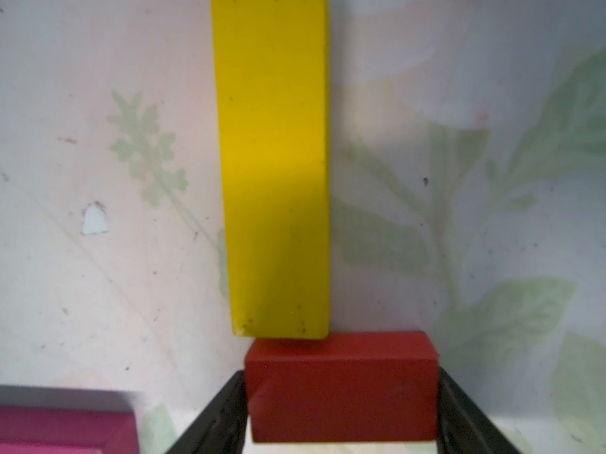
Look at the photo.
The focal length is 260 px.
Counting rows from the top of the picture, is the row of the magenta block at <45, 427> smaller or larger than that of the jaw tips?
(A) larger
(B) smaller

(A)

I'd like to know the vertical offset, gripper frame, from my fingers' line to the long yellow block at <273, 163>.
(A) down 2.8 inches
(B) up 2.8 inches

(B)

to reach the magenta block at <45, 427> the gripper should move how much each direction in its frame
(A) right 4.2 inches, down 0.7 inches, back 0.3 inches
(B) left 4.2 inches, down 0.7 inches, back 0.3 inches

(B)

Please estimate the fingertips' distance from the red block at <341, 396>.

0.7 inches

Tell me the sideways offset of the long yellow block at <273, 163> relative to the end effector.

left 0.6 inches

